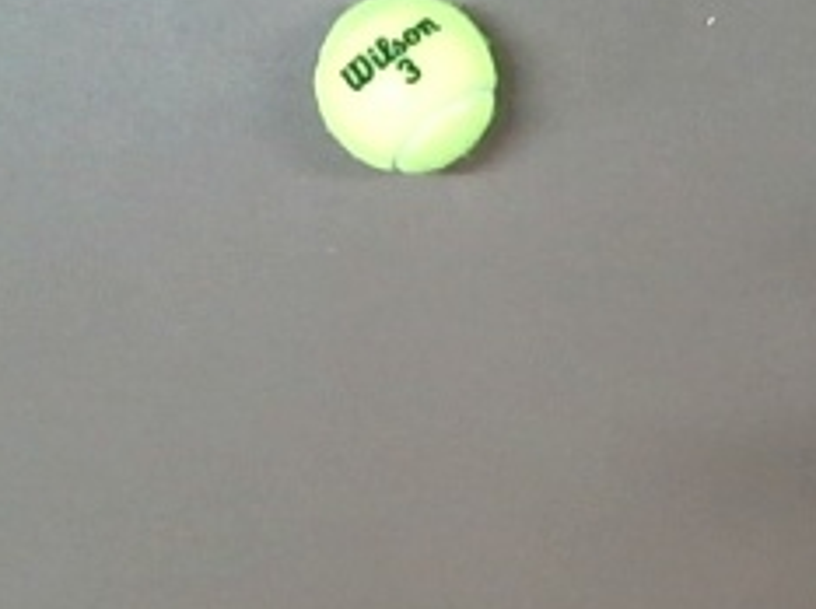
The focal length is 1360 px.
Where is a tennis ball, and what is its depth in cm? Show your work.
Pixel: (408, 75)
Endpoints: (316, 84), (495, 84)
Size in the image = 495 − 316 = 179 px
Actual size ≈ 6.6 cm
Distance = focal length × actual size ÷ size in the image = 1360 × 6.6 ÷ 179 = 50.1 cm
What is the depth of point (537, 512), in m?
0.597
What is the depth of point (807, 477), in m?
0.593
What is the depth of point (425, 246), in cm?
57.2
